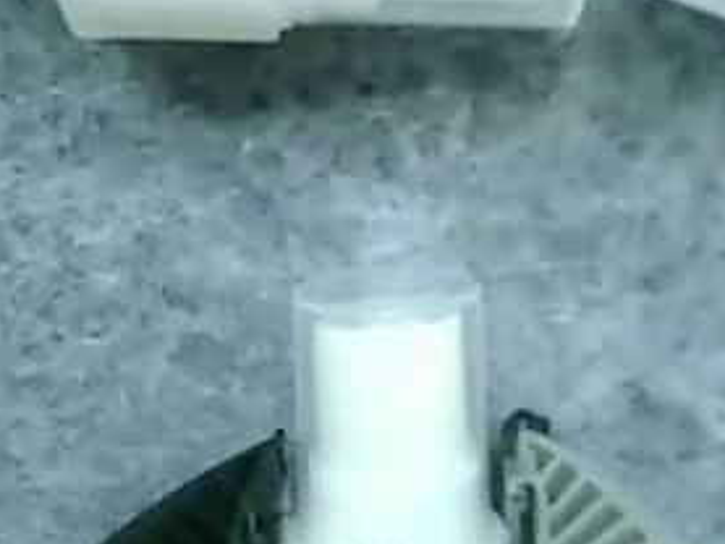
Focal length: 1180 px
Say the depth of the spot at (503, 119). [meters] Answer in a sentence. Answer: In this image, the depth of the spot at (503, 119) is roughly 0.140 m.
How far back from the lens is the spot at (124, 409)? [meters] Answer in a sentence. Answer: From the viewpoint of this photo, the spot at (124, 409) is 0.151 m away.
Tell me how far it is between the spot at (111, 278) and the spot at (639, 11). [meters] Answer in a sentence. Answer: Between the spot at (111, 278) and the spot at (639, 11), the distance is 0.071 m.
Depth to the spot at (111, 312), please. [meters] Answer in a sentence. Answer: In camera coordinates, the spot at (111, 312) has a depth of 0.147 m.
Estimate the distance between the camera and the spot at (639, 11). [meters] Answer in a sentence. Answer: By my estimate, the spot at (639, 11) is 0.136 m from the camera.
